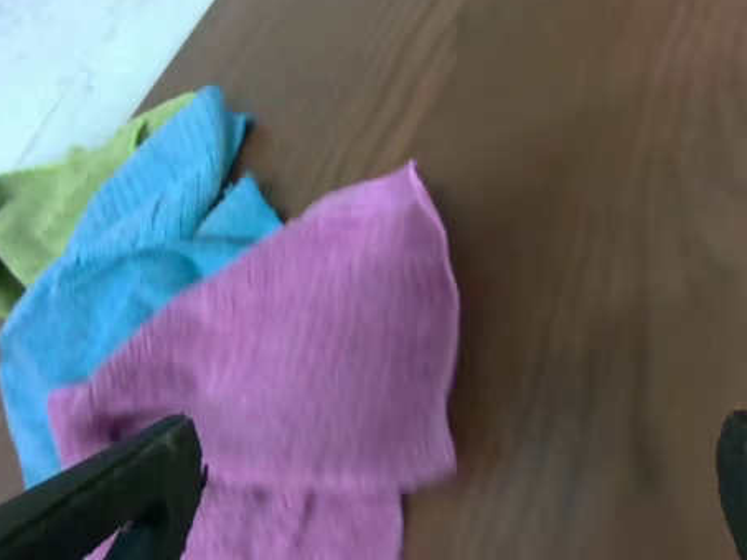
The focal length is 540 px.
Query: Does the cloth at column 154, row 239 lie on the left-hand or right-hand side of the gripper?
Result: left
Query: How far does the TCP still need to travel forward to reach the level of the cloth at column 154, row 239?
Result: 208 mm
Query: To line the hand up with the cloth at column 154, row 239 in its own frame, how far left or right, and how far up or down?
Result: 171 mm left and 43 mm down
